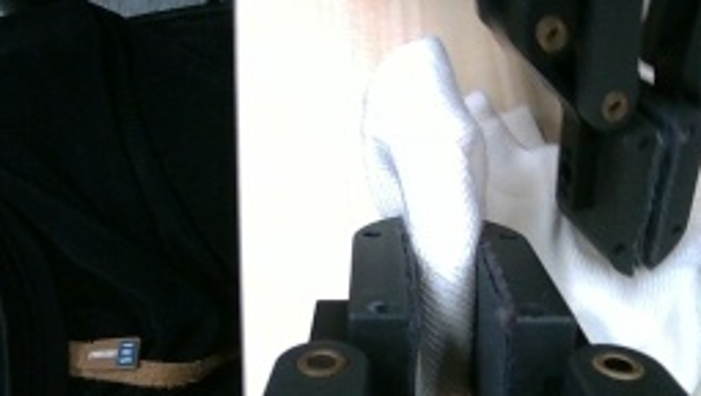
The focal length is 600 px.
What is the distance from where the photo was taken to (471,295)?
9.2 centimetres

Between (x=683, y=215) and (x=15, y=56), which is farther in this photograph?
(x=15, y=56)

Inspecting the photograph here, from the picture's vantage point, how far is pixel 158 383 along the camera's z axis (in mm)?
262

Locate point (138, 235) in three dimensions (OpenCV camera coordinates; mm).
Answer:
(-99, 18, 284)

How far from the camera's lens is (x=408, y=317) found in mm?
72

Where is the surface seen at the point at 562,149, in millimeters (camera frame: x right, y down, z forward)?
(46, -10, 129)

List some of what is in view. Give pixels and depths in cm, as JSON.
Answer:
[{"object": "white sock", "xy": [441, 188], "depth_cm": 9.4}]

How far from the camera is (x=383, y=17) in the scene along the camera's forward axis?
0.191m

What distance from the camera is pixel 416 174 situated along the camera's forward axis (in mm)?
96

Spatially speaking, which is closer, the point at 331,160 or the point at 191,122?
the point at 331,160

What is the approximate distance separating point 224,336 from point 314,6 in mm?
158

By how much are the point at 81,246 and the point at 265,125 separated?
0.134 metres

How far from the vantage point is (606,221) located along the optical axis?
12.8 centimetres

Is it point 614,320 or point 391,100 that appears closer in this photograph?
point 391,100

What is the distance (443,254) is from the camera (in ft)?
0.304

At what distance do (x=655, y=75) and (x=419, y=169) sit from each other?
6.2 centimetres

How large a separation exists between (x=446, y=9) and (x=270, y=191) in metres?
0.078

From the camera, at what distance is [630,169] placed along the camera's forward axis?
11.8cm
